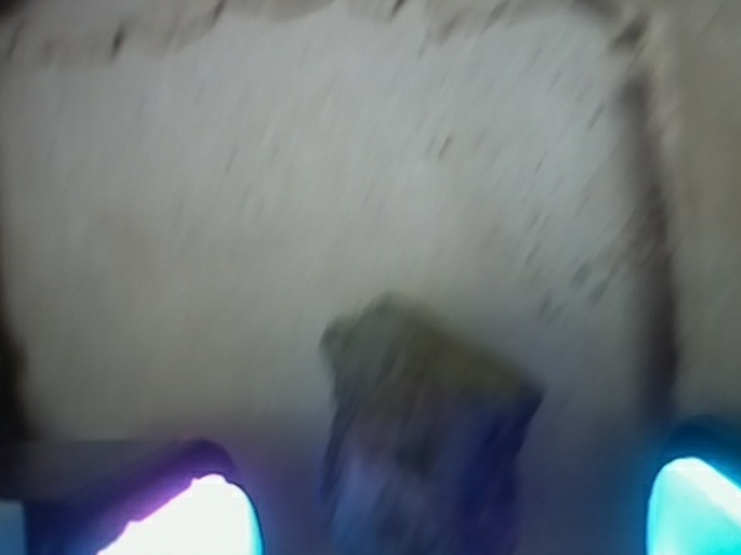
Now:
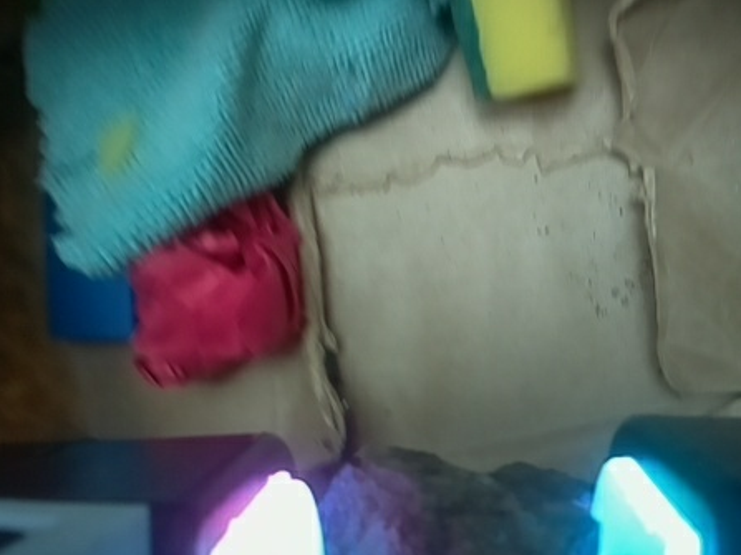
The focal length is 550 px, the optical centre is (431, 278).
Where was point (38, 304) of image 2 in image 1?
out of view
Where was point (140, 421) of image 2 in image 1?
out of view
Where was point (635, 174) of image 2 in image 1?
[628, 37]
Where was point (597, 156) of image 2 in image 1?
[551, 3]
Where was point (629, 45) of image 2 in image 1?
out of view
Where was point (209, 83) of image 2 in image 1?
out of view
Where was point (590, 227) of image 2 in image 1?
[535, 145]
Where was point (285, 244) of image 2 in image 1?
out of view
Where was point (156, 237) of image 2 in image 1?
out of view
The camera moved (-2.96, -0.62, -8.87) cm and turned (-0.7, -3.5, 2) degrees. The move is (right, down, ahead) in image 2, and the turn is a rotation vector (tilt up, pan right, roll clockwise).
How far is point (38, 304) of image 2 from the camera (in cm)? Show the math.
Same point in image 1: out of view, so can't triangulate
Depth ≈ 16.8 cm
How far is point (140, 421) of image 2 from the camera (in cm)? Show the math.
Same point in image 1: out of view, so can't triangulate
Depth ≈ 17.5 cm
